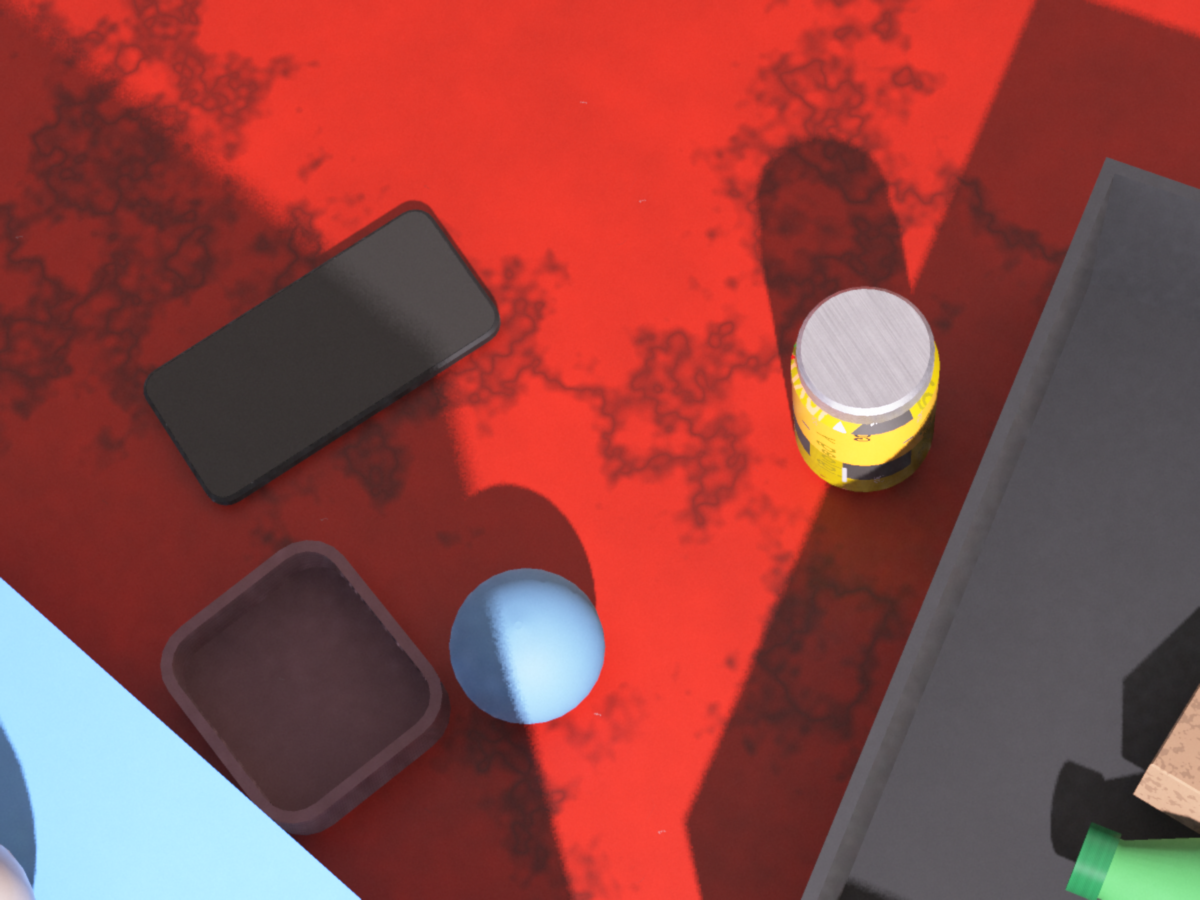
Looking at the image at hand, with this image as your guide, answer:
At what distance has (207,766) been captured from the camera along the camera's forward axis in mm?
825

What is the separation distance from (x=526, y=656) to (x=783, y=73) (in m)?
0.326

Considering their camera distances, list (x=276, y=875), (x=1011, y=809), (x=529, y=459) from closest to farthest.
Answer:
(x=276, y=875), (x=1011, y=809), (x=529, y=459)

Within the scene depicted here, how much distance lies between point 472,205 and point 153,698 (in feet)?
0.896

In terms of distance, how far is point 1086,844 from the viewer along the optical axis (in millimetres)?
1073

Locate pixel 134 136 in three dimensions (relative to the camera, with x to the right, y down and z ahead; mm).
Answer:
(-224, -151, 1267)

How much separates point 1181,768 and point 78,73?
0.618 meters

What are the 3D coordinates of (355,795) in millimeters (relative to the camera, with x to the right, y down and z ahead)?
(-105, 149, 1136)

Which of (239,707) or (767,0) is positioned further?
(767,0)

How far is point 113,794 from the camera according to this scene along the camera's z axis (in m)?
0.825

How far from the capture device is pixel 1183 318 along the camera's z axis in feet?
3.893

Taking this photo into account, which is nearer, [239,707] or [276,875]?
[276,875]

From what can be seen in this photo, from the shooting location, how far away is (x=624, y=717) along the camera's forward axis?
1.152 meters

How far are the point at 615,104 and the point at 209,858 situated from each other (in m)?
0.539

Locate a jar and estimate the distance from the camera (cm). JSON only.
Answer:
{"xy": [864, 389], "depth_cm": 108.5}

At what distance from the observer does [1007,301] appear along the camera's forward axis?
47.24 inches

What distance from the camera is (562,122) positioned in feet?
4.100

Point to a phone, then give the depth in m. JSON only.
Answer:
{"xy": [321, 356], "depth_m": 1.212}

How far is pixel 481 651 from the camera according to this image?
3.622 feet
